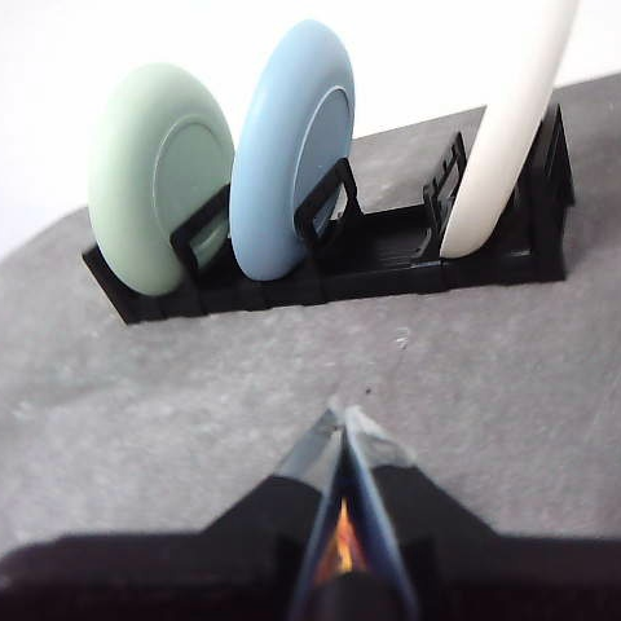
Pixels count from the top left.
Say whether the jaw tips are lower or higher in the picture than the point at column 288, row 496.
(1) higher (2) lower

(1) higher

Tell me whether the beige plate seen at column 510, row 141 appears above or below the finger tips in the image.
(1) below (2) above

(2) above

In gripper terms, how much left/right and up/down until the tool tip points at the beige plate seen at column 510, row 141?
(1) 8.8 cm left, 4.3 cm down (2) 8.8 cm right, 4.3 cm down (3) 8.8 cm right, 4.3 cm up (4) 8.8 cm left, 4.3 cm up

(3) 8.8 cm right, 4.3 cm up

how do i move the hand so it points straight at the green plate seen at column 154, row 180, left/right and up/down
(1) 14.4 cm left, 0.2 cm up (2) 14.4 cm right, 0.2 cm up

(1) 14.4 cm left, 0.2 cm up

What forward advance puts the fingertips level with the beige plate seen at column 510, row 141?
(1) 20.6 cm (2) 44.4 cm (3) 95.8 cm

(1) 20.6 cm

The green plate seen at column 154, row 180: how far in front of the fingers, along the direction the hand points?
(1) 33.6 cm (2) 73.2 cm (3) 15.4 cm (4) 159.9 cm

(1) 33.6 cm

